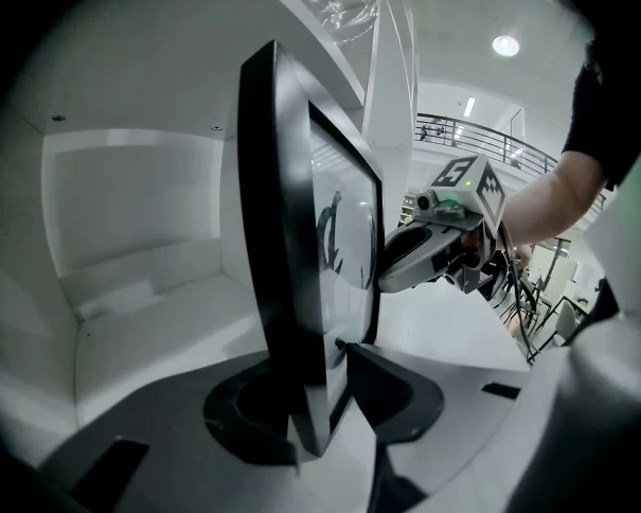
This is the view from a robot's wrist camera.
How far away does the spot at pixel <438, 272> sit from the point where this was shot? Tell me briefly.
It's roughly 0.137m from the lens.
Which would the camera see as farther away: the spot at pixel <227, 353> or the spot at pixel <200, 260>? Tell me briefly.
The more distant is the spot at pixel <200, 260>.
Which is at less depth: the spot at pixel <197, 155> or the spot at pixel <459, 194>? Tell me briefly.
The spot at pixel <459, 194> is closest.
